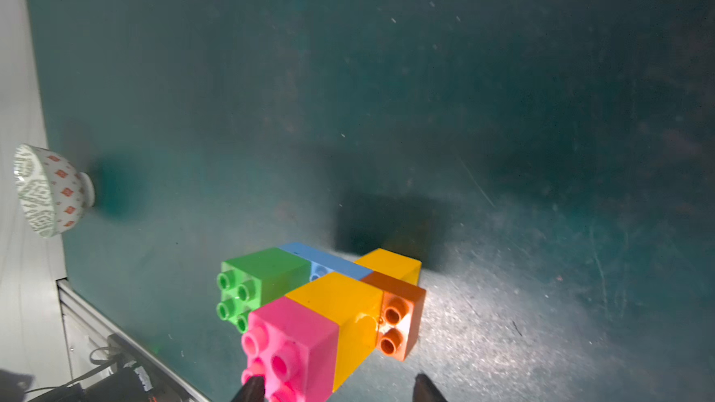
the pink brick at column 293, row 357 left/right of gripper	left
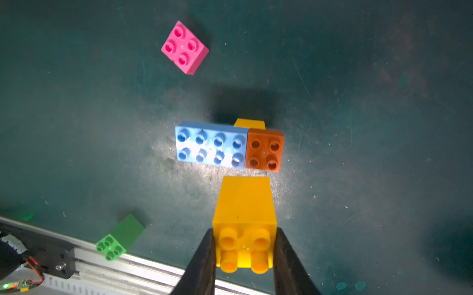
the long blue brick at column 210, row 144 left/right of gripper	left
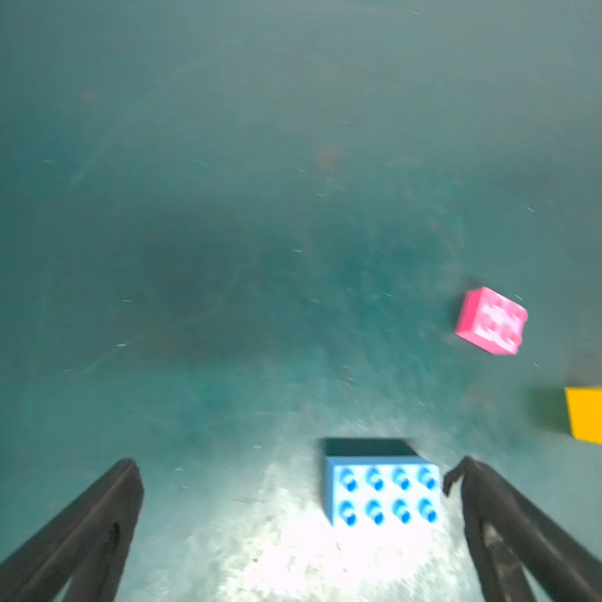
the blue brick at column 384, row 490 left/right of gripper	right
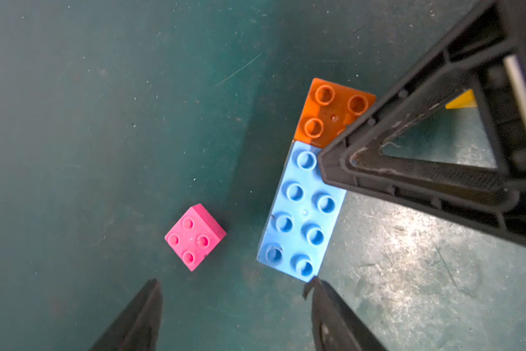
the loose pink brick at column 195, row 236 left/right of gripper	left
